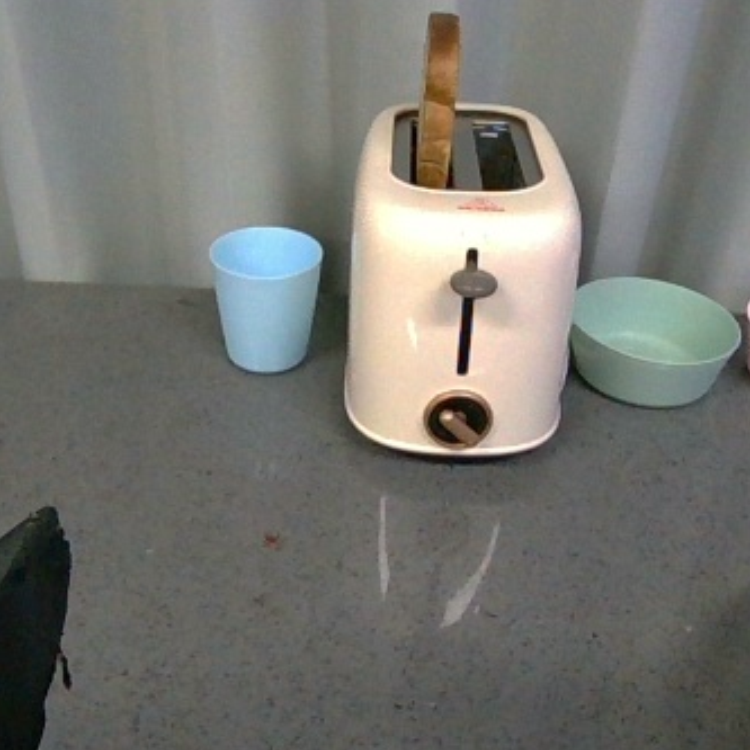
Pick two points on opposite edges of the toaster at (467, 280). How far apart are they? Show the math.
True size ~ 12.7 cm
Opposite edges: (350, 274), (575, 286)
Size in pixels = sqrt((575 - 350)**2 + (286 - 274)**2) = 225 px
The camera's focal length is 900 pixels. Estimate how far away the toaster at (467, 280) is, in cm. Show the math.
Distance from the camera = focal length * true size / size in pixels = 900 * 12.7 / 225 = 50.8 cm
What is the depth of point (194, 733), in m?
0.393
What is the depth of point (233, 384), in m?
0.632
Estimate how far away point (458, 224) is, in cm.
47.9
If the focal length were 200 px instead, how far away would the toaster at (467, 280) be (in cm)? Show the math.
Distance from the camera = focal length * true size / size in pixels = 200 * 12.7 / 225 = 11.3 cm
